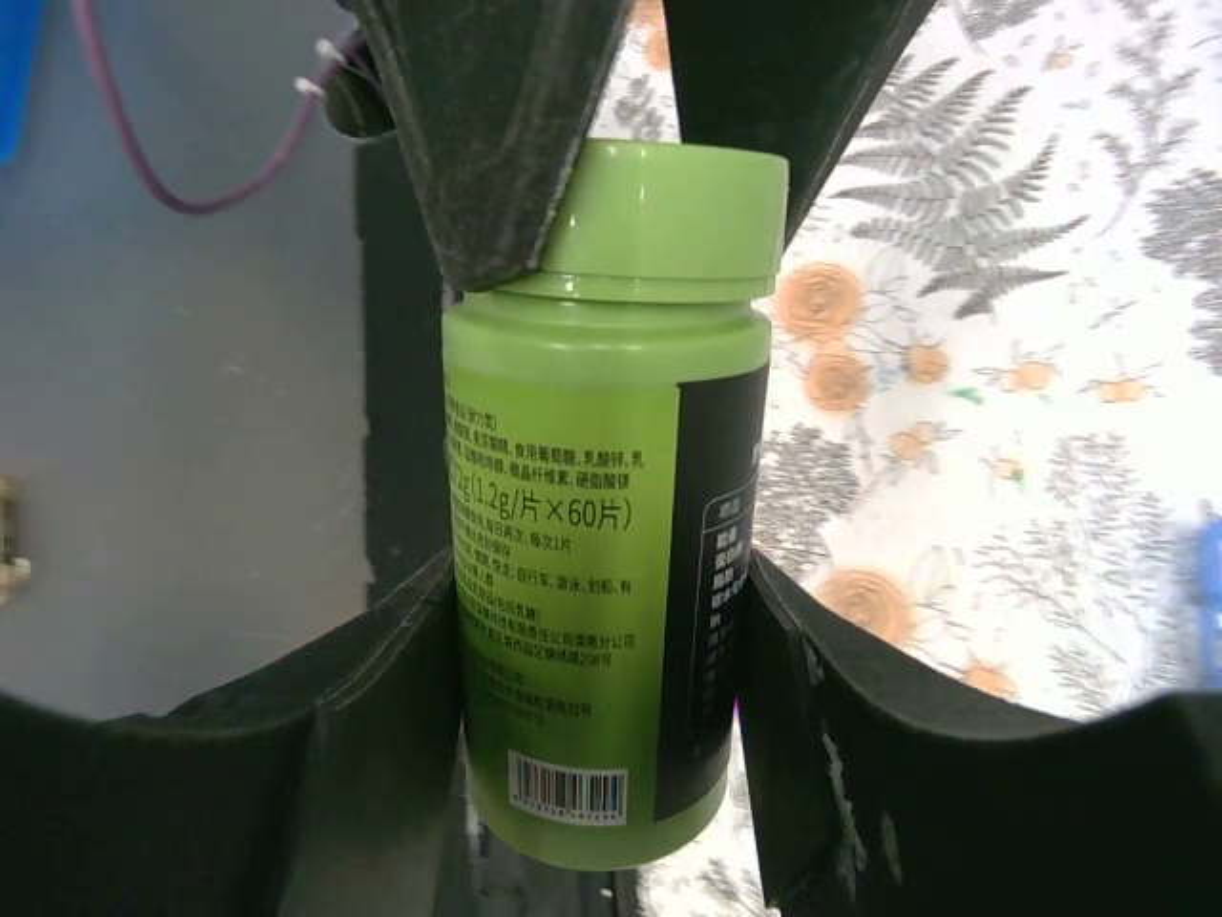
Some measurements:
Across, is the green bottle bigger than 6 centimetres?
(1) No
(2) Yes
1
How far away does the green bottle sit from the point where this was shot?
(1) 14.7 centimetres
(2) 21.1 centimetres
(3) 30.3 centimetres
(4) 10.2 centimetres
4
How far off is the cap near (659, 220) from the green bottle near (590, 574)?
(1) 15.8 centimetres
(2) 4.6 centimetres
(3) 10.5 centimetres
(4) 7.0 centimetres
2
